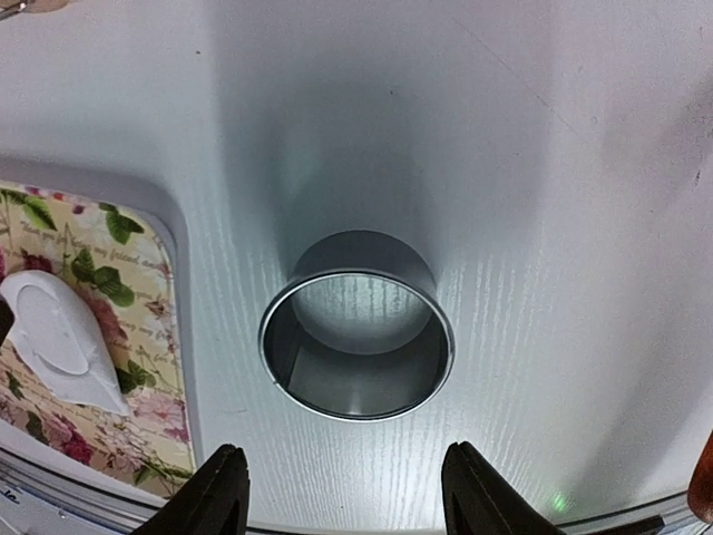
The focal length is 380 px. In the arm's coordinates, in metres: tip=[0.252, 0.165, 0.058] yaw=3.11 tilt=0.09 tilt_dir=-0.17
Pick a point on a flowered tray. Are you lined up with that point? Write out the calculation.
Flowered tray: at (97, 245)
Where the gripper would land: (368, 329)
Gap right in the image ~ -0.116 m
Gap up in the image ~ 0.034 m
Image right, in the arm's axes = (cos(yaw), sin(yaw)) = (cos(3.11), sin(3.11)) = (-1.000, 0.032)
Image up, in the arm's axes = (-sin(yaw), cos(yaw)) = (-0.032, -1.000)
Move = gap right * image right + gap up * image up = -0.116 * (-1.000, 0.032) + 0.034 * (-0.032, -1.000) = (0.115, -0.038) m
Goal = tip + move = (0.252, 0.165) + (0.115, -0.038) = (0.367, 0.127) m
Length of the move = sqrt(0.115**2 + (-0.038)**2) = 0.121 m
Lined up (within 0.02 m)? 0.121 >= 0.02, so no
